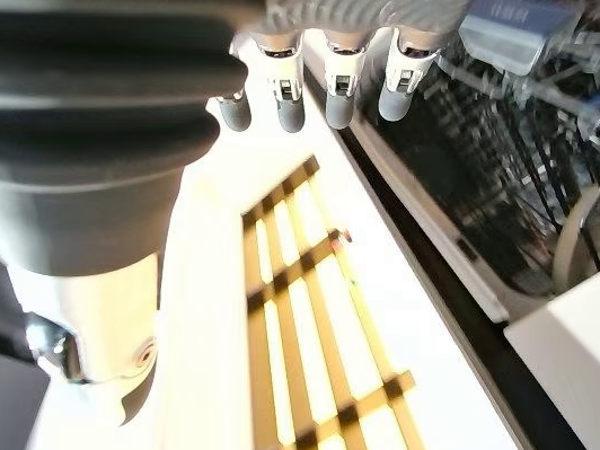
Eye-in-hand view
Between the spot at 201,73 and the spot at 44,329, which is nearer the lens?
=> spot at 201,73
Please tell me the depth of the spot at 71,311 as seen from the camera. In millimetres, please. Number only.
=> 110
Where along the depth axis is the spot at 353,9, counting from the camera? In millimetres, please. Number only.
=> 111
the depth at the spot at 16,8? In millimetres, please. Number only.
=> 50
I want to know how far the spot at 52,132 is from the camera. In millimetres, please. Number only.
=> 60
